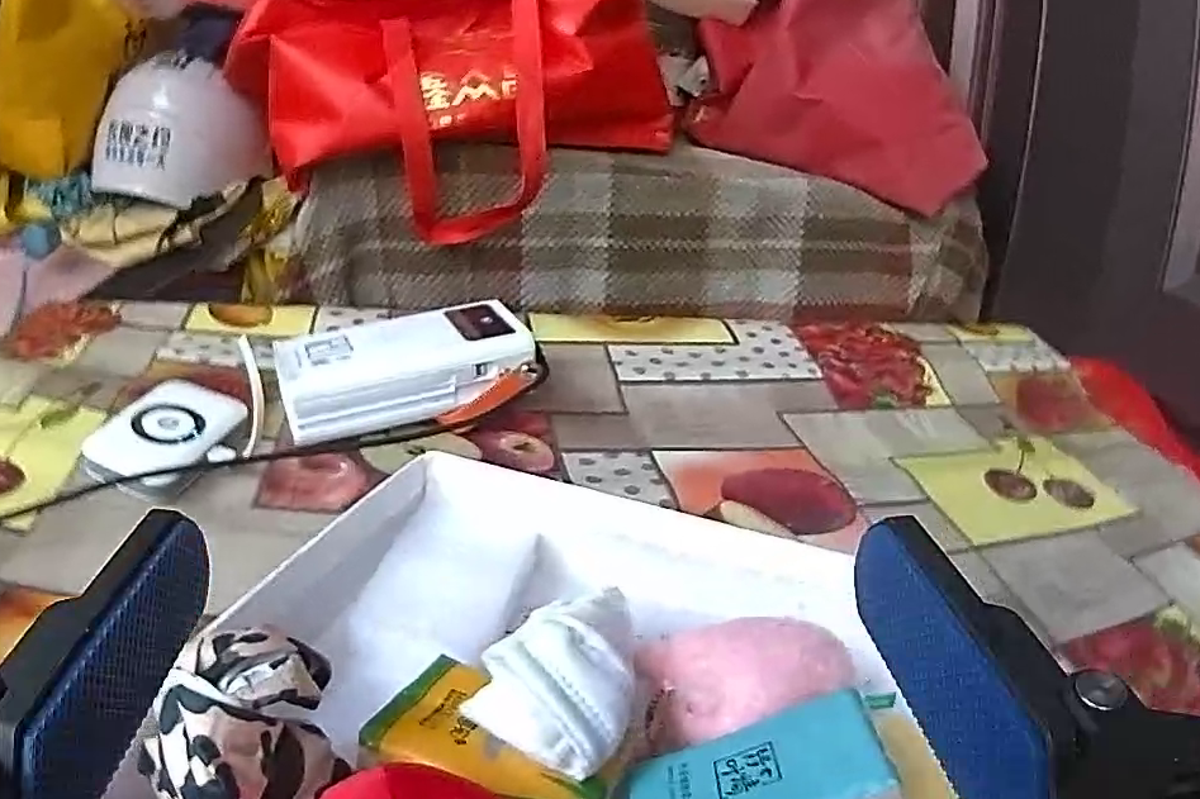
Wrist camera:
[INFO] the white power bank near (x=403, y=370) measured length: 14.5 cm
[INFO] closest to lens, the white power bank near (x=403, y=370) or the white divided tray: the white divided tray
